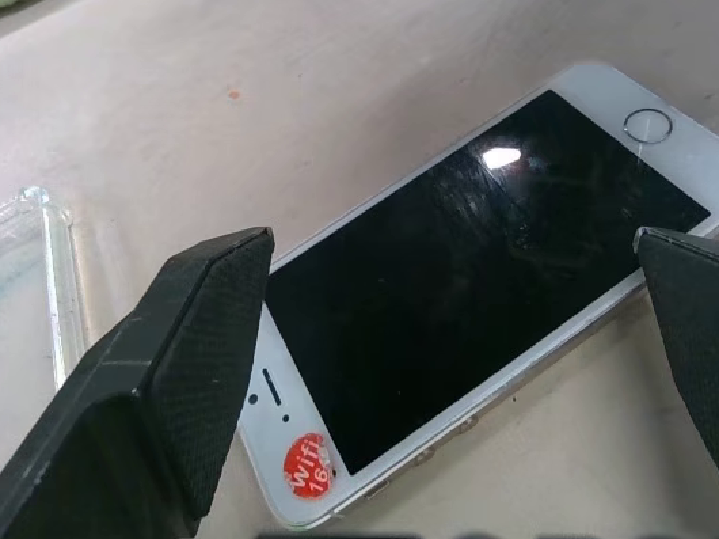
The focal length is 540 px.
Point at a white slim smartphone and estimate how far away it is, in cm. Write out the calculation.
Location: (501, 156)
Edge pixels: (243, 433), (692, 121)
Size in the image = √((692 - 243)² + (433 - 121)²) = 547 px
Real size ≈ 11.9 cm
Depth = focal length × real size / size in the image = 540 × 11.9 / 547 = 11.7 cm
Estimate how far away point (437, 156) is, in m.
0.133
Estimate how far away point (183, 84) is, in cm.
18.2
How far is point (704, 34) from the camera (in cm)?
13.7
